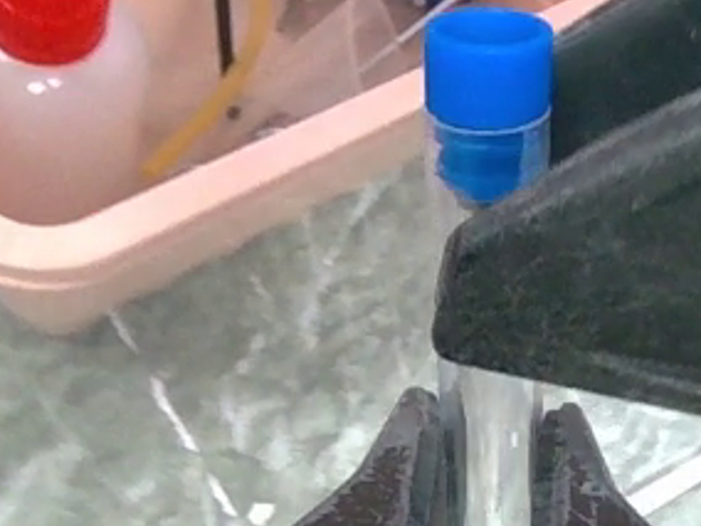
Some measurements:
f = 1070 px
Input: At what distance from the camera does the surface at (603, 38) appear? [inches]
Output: 4.3 in
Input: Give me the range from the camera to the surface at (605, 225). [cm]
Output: 8.3 cm
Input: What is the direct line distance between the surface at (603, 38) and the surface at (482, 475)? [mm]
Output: 47 mm
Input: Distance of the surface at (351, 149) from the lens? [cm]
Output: 30.8 cm
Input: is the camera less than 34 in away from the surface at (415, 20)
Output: yes
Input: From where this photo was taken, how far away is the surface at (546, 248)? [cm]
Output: 8.5 cm
